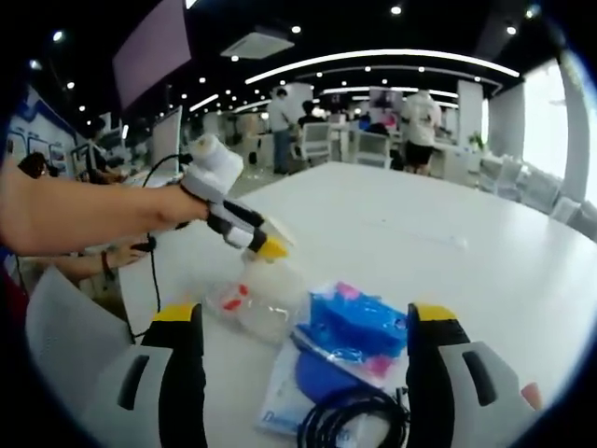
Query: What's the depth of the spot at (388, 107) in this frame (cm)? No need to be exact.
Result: 263 cm
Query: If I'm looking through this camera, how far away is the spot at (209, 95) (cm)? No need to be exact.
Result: 435 cm
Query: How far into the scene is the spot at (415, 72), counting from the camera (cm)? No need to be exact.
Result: 342 cm
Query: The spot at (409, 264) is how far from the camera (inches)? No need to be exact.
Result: 13 in
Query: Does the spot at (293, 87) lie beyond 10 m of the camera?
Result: no
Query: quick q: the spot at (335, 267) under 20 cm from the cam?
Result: no
